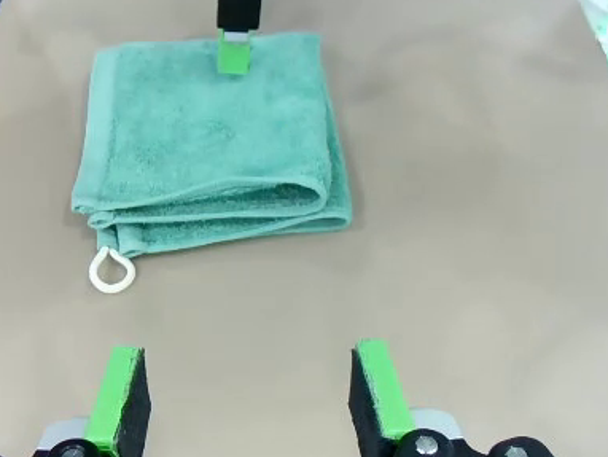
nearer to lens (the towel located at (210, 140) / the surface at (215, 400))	surface at (215, 400)
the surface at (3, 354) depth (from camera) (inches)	12.8
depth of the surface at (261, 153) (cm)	39.0
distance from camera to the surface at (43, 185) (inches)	15.3
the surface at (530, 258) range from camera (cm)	38.9
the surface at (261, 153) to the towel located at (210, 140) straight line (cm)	3.9
